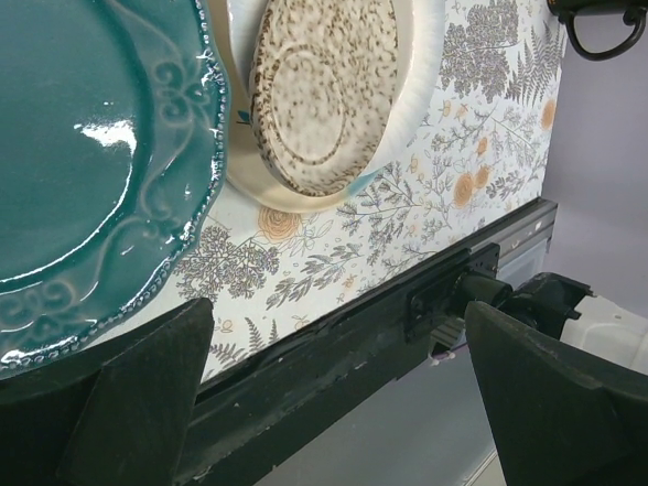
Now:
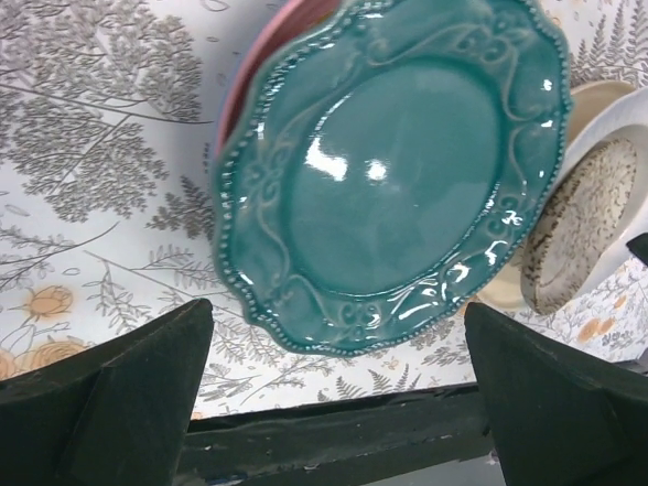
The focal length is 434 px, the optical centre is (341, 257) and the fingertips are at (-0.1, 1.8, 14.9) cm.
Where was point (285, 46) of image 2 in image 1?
out of view
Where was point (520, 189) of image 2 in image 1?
[169, 49]
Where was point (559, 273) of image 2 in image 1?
[341, 140]
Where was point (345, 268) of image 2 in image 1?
out of view
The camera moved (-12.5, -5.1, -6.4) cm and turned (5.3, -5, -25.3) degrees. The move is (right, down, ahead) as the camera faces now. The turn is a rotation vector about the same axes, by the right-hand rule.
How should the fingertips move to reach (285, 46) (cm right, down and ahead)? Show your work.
Same point in image 1: out of view, so can't triangulate
Estimated depth ≈ 14.9 cm
Right of the camera = (x − centre x) × depth ÷ focal length = (285 − 341) × 14.9 ÷ 434 = -1.9 cm
Down from the camera = (y − centre y) × depth ÷ focal length = (46 − 257) × 14.9 ÷ 434 = -7.2 cm
Offset = (right, down, depth) − fingertips = (-1.9, -7.2, 14.9) − (-0.1, 1.8, 14.9) = (-1.8, -9.0, 0.0) cm
Would closing now pinch that exact spot? no
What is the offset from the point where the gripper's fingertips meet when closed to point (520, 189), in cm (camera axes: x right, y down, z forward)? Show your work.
Same point in image 1: (169, 49)
Lens distortion: small
Without the rotation = (169, 49) rotated by (-5.3, 5, 25.3) degrees = (306, 58)
Disparity in x = 306 − 520 = -214 px
Pixels from centre = 306 − 341 = -35 px
Depth = (focal length × move right − pixels from centre × move ahead) ÷ disparity = (434 × (-12.5) − (-35) × (-6.4)) ÷ (-214) = (-5425 − 224) ÷ (-214) = -5649 ÷ (-214) = 26.4 cm
Right of the camera = (x − centre x) × depth ÷ focal length = (520 − 341) × 26.4 ÷ 434 = 10.9 cm
Down from the camera = (y − centre y) × depth ÷ focal length = (189 − 257) × 26.4 ÷ 434 = -4.1 cm
Offset = (right, down, depth) − fingertips = (10.9, -4.1, 26.4) − (-0.1, 1.8, 14.9) = (11.0, -5.9, 11.5) cm
Would closing now pinch that exact spot? no
